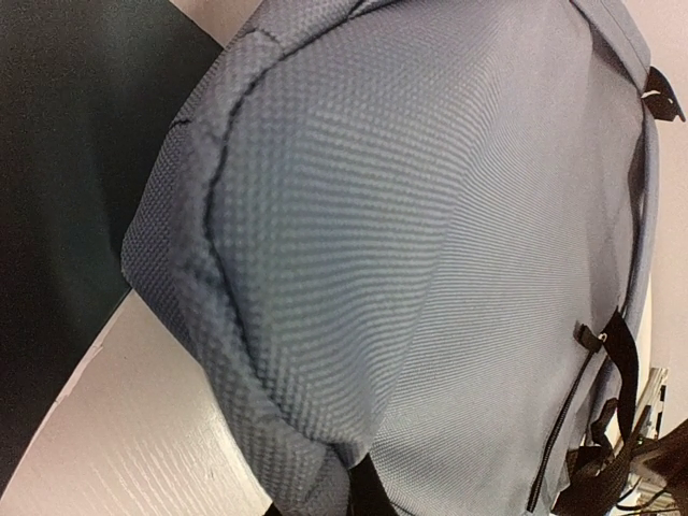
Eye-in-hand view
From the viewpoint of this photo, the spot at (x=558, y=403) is 19 cm away.
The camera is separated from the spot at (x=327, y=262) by 6 cm.
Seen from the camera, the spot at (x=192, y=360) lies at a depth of 12 cm.
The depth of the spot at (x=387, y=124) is 7 cm.
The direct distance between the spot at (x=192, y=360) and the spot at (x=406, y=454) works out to 8 cm.
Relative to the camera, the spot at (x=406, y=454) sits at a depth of 11 cm.
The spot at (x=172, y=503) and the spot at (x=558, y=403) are 22 cm apart.
